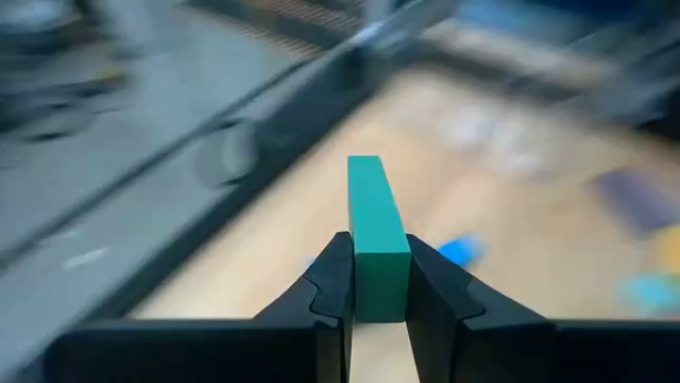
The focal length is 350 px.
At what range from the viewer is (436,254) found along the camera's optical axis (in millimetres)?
89

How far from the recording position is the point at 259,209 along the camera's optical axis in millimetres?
356

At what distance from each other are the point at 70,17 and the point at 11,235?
1743mm

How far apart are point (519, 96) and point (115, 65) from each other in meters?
2.494

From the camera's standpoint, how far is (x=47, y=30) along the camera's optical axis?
87.49 inches

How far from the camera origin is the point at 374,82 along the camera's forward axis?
491mm

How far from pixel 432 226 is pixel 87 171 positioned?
175.4cm

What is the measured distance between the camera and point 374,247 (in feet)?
0.286

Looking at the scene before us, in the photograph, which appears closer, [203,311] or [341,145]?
[203,311]

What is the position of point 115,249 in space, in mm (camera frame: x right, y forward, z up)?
(-862, 1292, -208)

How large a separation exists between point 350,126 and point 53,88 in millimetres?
2361

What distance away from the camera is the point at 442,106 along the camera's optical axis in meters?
0.479

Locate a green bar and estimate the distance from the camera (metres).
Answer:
(378, 236), 0.093 metres

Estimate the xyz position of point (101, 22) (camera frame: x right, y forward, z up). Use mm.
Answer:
(-1735, 2444, 1233)

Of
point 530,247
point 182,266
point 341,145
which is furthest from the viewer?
point 341,145

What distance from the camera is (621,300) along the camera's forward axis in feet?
0.966

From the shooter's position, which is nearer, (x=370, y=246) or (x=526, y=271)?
(x=370, y=246)

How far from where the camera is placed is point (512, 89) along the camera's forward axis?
50.2 cm
